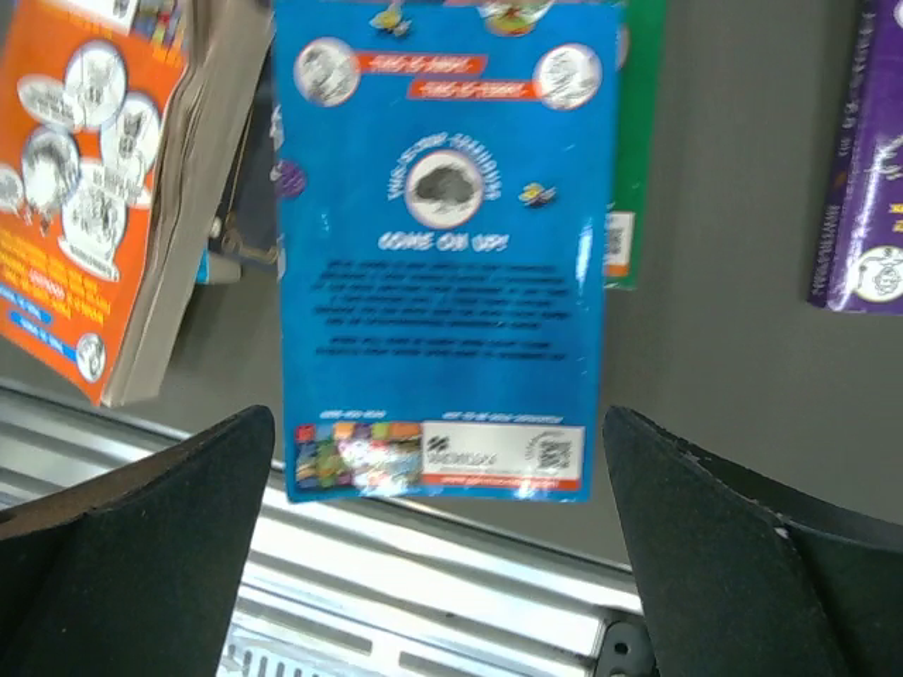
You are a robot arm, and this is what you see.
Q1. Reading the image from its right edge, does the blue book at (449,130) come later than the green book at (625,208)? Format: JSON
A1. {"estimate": "yes"}

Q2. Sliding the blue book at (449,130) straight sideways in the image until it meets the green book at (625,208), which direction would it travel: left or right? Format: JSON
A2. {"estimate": "right"}

